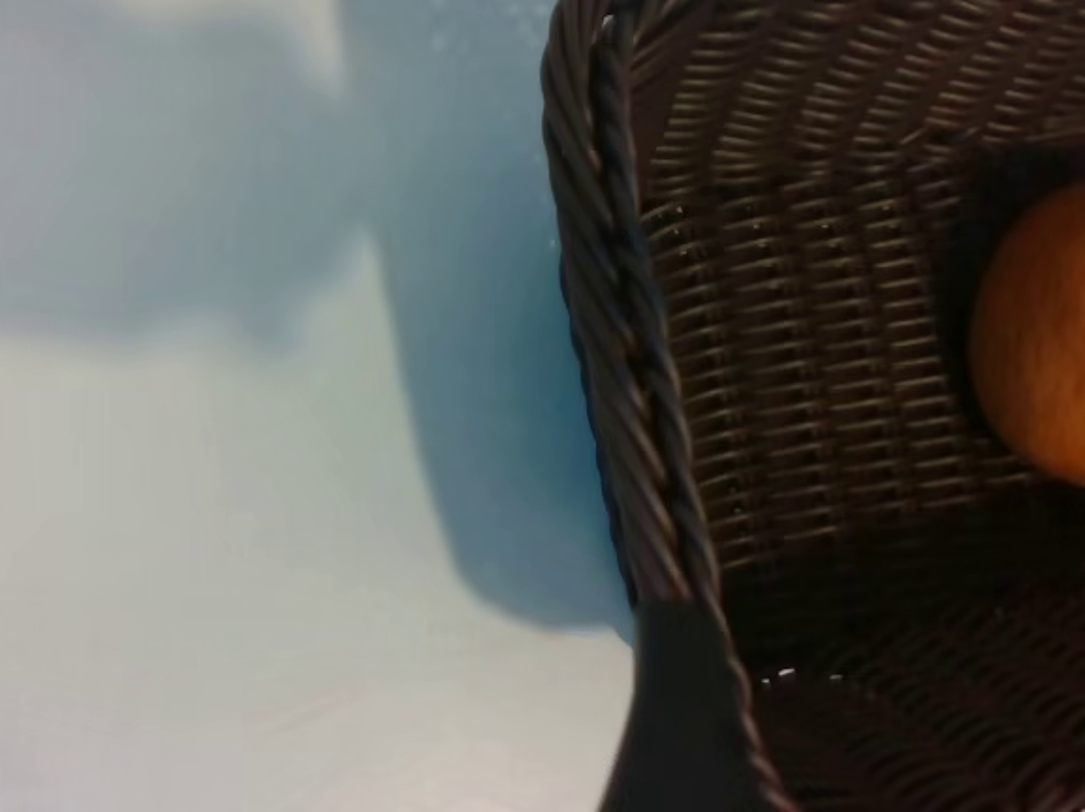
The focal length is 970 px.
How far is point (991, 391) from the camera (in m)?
0.224
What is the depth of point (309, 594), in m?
0.207
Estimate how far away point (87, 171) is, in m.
0.204
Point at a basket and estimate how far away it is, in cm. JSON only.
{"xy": [606, 326], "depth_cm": 15.4}
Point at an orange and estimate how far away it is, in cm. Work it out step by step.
Pixel: (1033, 339)
Edge pixels: (1026, 213), (1026, 459)
Apparent span = 459 - 213 = 246 px
Real span ≈ 5.8 cm
Distance = focal length * real span / apparent span = 970 * 5.8 / 246 = 22.9 cm
